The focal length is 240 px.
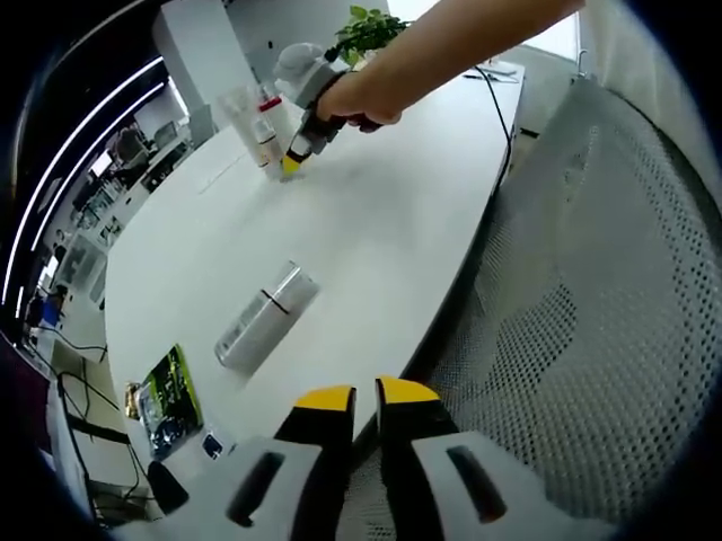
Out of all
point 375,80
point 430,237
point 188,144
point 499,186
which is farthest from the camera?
point 188,144

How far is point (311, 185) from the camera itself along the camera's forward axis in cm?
33.5

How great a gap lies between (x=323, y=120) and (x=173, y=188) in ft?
2.29

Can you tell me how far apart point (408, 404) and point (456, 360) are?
0.12 meters

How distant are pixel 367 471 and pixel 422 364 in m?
0.10

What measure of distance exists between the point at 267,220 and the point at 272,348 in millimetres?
188

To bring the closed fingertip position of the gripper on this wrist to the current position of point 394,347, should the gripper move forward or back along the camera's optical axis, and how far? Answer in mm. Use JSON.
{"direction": "forward", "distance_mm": 63}

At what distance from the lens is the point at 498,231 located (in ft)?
0.72

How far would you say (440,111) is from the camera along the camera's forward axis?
42.0 centimetres

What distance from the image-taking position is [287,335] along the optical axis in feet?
0.70

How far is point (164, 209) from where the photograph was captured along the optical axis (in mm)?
500

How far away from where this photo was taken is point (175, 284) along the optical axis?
0.29 m

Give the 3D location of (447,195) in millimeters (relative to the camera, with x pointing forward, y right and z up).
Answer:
(268, 100, 93)

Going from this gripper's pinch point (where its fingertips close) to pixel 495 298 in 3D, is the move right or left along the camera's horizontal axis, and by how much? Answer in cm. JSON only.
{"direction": "right", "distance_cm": 11.7}

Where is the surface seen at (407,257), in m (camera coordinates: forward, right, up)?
(0.232, 0.042, 0.014)

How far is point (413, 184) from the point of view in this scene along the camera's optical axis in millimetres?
290

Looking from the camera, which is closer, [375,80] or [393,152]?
[375,80]

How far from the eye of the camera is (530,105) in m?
1.38

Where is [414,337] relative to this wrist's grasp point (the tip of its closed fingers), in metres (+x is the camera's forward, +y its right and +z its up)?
(0.064, 0.043, -0.004)

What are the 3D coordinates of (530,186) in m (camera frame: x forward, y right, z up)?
(0.182, 0.163, 0.084)

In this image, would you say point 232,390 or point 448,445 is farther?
point 232,390

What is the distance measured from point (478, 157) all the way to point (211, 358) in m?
0.45

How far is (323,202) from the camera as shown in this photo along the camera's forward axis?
306 mm

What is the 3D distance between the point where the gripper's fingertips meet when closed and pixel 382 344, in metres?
0.07

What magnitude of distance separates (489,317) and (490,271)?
50mm

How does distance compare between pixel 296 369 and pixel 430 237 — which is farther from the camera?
pixel 430 237

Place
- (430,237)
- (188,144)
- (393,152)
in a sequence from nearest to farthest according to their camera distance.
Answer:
1. (430,237)
2. (393,152)
3. (188,144)
